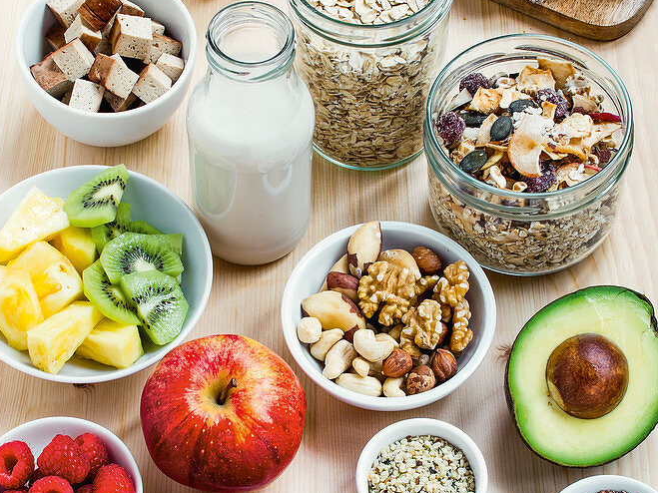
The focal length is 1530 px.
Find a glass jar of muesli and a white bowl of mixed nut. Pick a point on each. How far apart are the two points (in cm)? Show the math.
Glass jar of muesli: pixel (368, 29), depth ≈ 77.5 cm
White bowl of mixed nut: pixel (387, 315), depth ≈ 78.1 cm
Offset across the image ≈ 14.5 cm
Depth offset = 78.1 - 77.5 = 0.6 cm
Distance = √(offset across the image² + depth offset²) = √(14.5² + 0.6²) = 14.5 cm
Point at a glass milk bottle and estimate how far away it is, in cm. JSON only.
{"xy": [252, 137], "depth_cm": 75.2}
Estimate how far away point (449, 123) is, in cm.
80.2
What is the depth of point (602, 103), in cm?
82.2
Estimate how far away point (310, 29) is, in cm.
79.3
